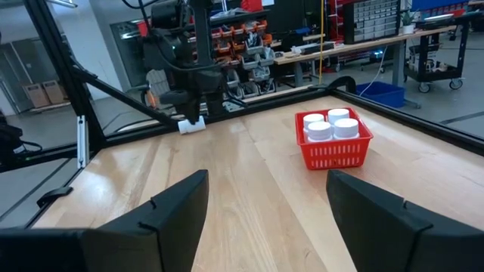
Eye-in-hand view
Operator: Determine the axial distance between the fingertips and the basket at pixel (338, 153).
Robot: 26.1 cm.
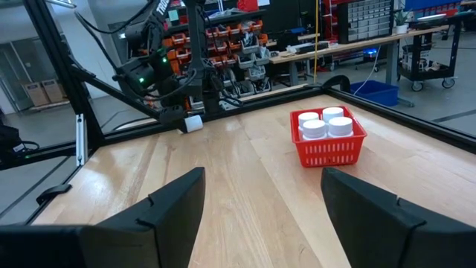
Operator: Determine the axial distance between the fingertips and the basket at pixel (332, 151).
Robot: 26.1 cm.
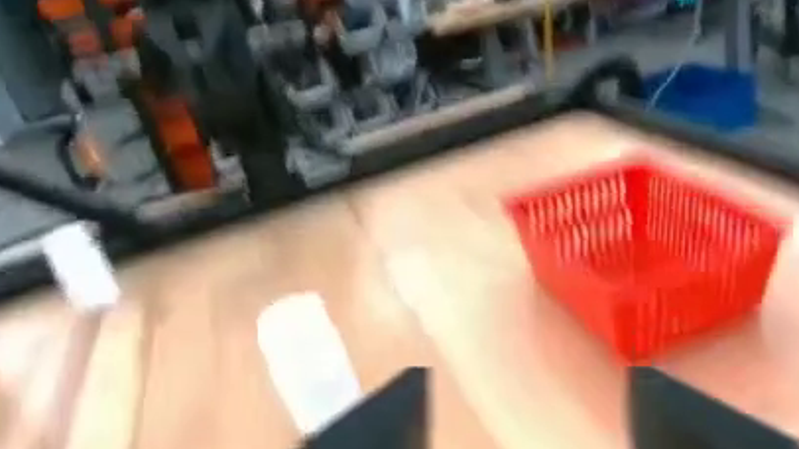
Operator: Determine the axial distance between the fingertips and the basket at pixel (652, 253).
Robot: 32.5 cm.
